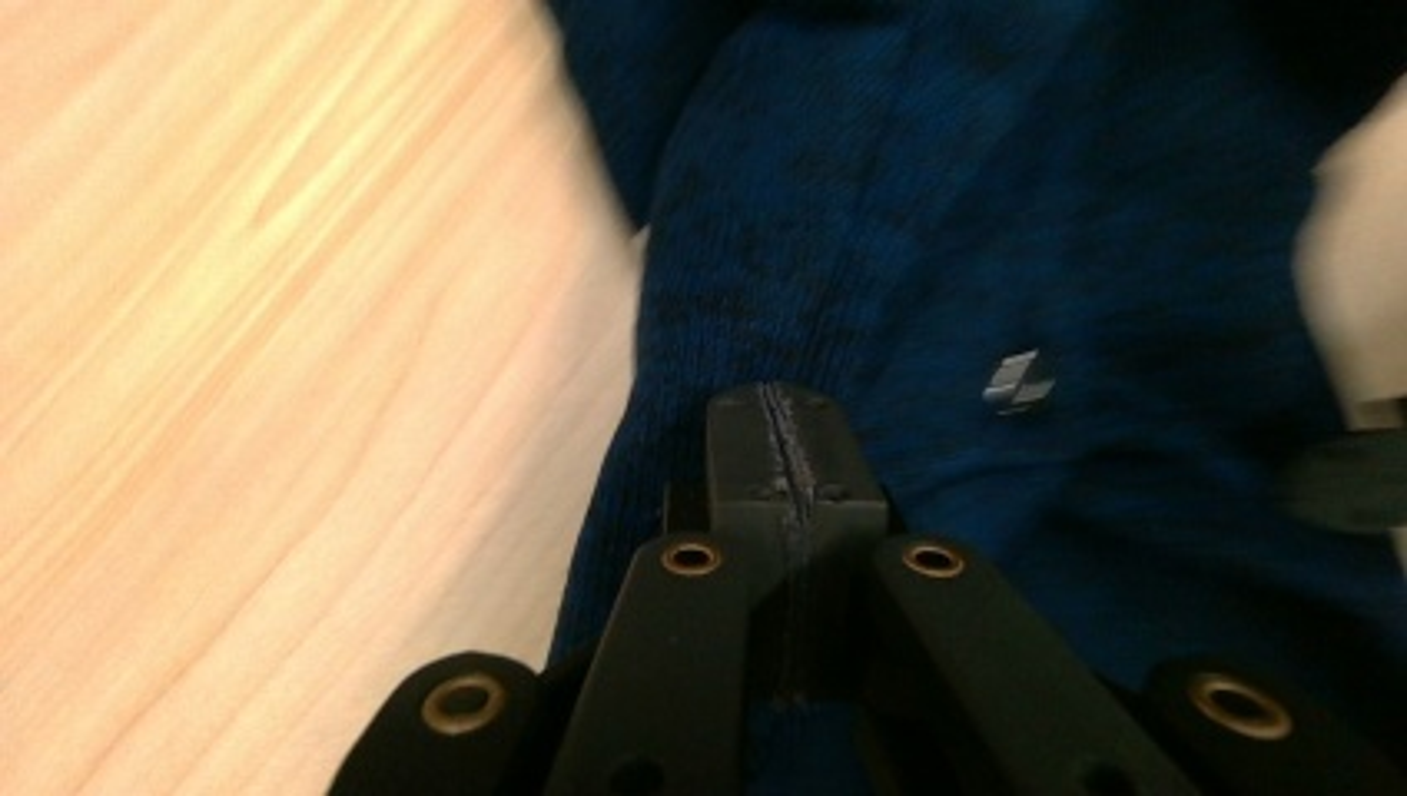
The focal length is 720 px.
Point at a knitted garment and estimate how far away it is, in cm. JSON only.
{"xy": [944, 184], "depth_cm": 13.7}
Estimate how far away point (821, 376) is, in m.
0.12
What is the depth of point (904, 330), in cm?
13.9
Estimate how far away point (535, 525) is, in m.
0.15
